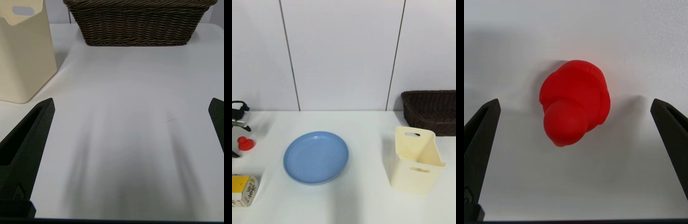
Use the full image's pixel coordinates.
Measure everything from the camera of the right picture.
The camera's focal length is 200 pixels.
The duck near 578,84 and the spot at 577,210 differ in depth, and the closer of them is the duck near 578,84.
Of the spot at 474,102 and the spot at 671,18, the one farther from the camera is the spot at 474,102.
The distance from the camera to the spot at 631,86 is 14 centimeters.
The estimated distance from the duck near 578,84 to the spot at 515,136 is 8 centimeters.
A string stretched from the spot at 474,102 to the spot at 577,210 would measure 14 centimeters.
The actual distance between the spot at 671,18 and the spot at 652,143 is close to 8 centimeters.
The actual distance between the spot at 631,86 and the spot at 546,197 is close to 13 centimeters.
